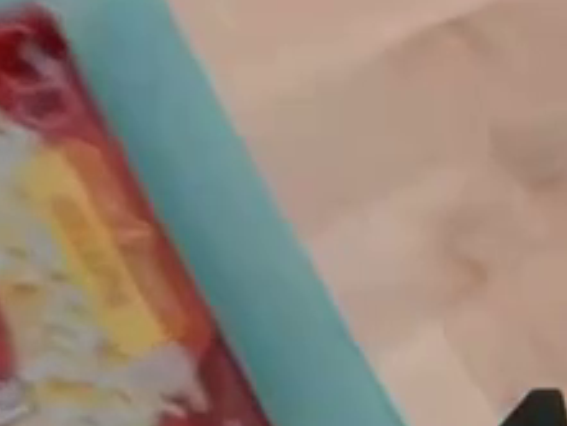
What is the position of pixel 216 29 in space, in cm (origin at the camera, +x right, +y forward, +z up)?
(-2.0, 29.7, 6.0)

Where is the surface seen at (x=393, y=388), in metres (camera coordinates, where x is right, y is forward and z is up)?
(0.036, 0.270, -0.057)

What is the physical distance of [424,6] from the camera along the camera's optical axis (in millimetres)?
326

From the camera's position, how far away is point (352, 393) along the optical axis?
0.265 meters

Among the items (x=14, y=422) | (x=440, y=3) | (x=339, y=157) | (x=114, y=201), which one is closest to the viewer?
(x=14, y=422)

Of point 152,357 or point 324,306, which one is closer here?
point 152,357

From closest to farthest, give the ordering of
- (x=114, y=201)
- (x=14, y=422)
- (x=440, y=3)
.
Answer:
(x=14, y=422) → (x=114, y=201) → (x=440, y=3)

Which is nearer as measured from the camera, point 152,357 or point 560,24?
point 152,357

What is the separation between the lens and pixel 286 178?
0.935 feet

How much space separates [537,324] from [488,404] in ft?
0.123

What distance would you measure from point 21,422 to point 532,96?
0.707ft

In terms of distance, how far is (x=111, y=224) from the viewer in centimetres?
25.3

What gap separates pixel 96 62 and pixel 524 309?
0.160 m

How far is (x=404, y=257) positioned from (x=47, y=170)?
11.2cm

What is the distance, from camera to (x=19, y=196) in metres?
0.248

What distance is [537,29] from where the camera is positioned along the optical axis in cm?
33.9

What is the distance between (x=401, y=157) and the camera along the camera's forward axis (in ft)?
0.984

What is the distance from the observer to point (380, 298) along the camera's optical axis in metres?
0.279

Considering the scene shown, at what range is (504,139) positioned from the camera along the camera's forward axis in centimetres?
31.5

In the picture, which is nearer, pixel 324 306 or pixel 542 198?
pixel 324 306

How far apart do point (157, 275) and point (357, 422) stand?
0.075 meters

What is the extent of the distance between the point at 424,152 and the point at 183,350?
0.115m

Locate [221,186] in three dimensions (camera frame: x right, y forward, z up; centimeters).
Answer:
(-1.7, 26.9, 0.8)
